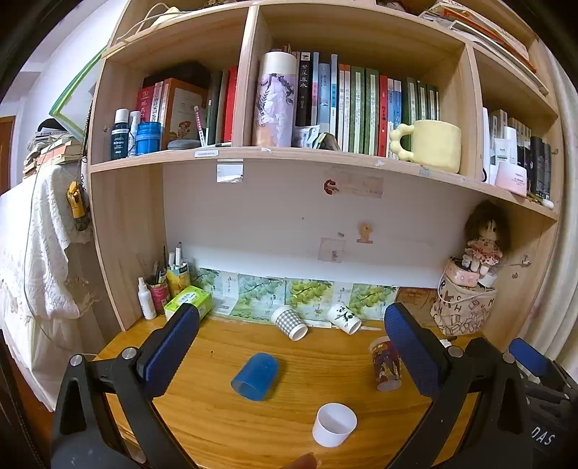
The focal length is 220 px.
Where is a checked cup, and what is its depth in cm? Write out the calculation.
Location: (289, 322)
Opposite edges: (281, 331), (297, 315)
Apparent span = √((297 - 281)² + (331 - 315)²) = 23 px
True span ≈ 5.8 cm
Distance from the camera = focal length · true span / apparent span = 220 · 5.8 / 23 = 55.5 cm
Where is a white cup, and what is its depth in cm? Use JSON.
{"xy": [334, 425], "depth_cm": 25.9}
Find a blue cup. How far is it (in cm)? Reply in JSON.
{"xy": [255, 376], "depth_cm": 36.4}
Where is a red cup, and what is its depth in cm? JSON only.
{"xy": [385, 364], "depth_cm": 39.7}
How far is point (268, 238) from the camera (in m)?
0.642
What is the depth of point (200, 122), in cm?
46.8
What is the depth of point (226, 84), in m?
0.388
